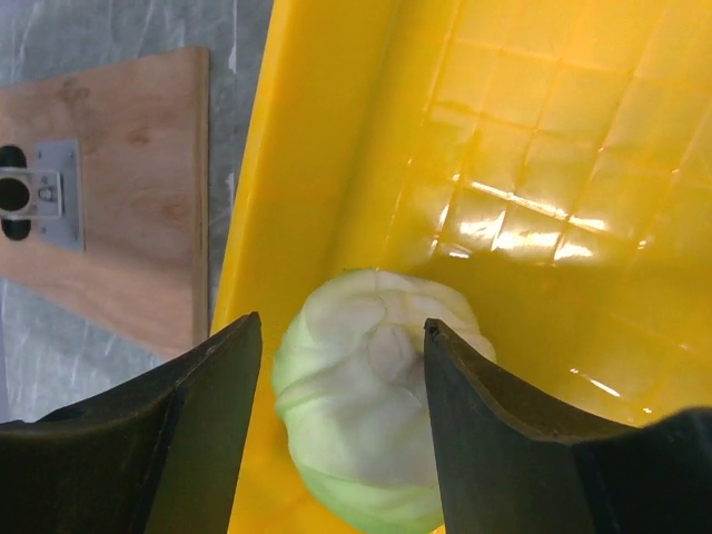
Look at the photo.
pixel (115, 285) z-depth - 0.406 metres
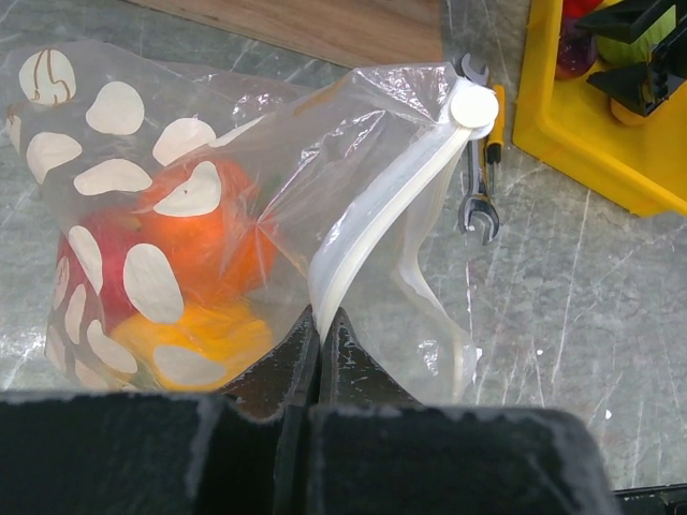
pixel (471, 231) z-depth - 0.467 metres
